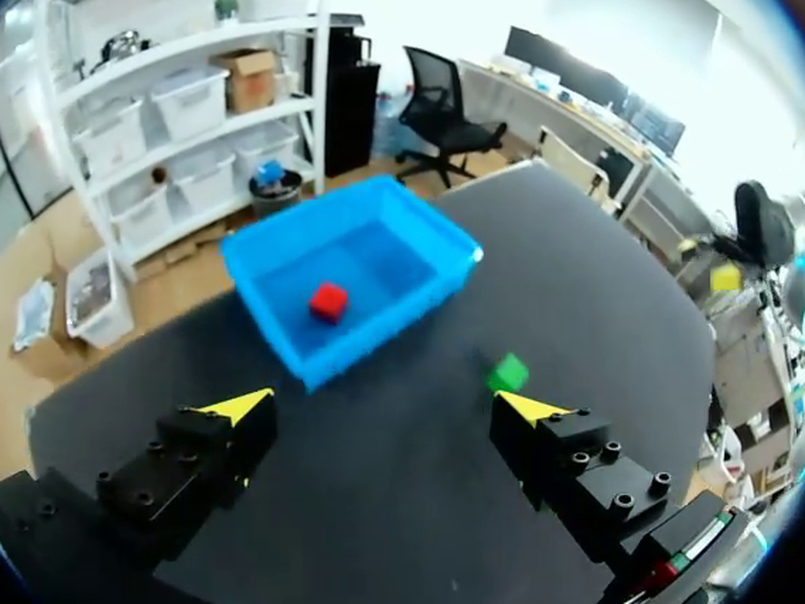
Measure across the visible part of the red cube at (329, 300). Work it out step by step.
True size ~ 3.7 cm
Opposite edges: (320, 319), (337, 286)
Apparent size = sqrt((337 - 320)**2 + (319 - 286)**2) = 37 px
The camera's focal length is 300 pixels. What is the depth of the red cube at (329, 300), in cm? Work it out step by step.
Distance from the camera = focal length * true size / apparent size = 300 * 3.7 / 37 = 30.0 cm
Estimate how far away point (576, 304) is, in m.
0.379
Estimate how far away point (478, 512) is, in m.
0.207
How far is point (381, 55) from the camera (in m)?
1.617
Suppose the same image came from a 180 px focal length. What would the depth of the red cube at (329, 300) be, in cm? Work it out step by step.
Distance from the camera = focal length * true size / apparent size = 180 * 3.7 / 37 = 18.0 cm
